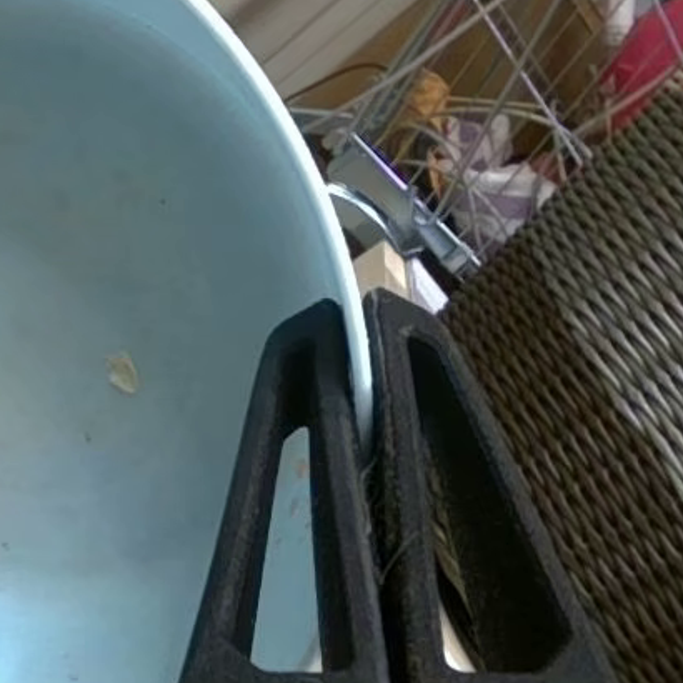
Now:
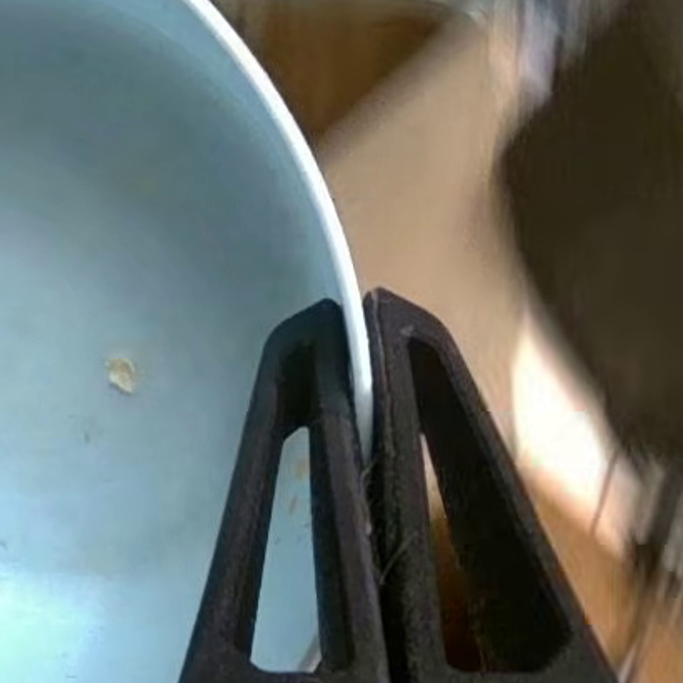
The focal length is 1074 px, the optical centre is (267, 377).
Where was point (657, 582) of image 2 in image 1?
out of view
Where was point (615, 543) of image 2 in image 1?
out of view
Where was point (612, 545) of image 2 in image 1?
out of view
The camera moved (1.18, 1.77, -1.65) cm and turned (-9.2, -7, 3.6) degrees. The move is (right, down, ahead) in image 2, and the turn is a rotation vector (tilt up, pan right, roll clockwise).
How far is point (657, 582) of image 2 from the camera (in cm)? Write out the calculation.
Same point in image 1: out of view, so can't triangulate
Depth ~ 61.1 cm
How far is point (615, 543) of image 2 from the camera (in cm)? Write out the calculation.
Same point in image 1: out of view, so can't triangulate
Depth ~ 61.1 cm
